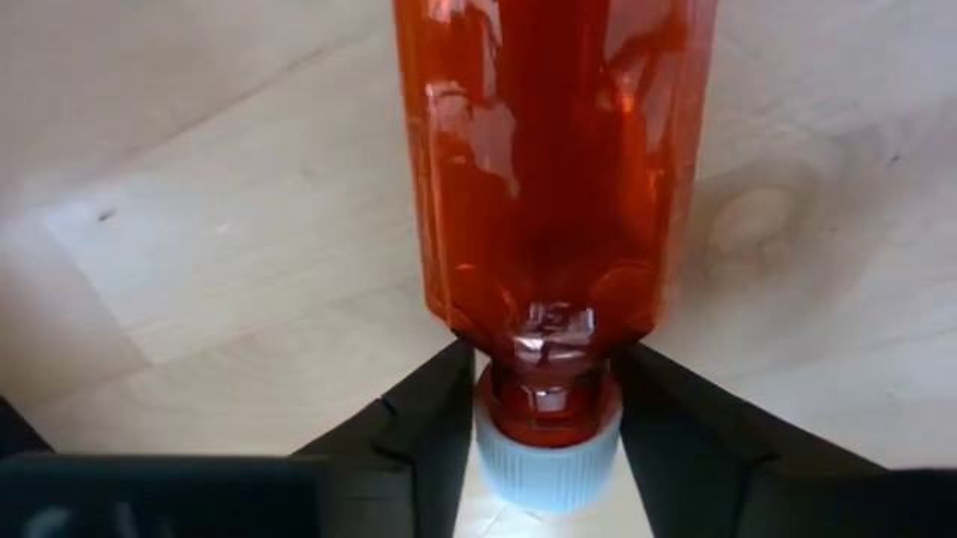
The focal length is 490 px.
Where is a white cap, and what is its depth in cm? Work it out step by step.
Pixel: (549, 467)
Endpoints: (482, 461), (616, 452)
Span in pixels = √((616 − 482)² + (461 − 452)²) = 134 px
Real span ≈ 2.6 cm
Distance = focal length × real span / span in pixels = 490 × 2.6 / 134 = 9.5 cm
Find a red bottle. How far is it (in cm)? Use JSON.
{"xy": [554, 178], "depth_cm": 6.9}
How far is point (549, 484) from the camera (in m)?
0.09
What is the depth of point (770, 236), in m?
0.10
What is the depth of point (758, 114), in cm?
8.8
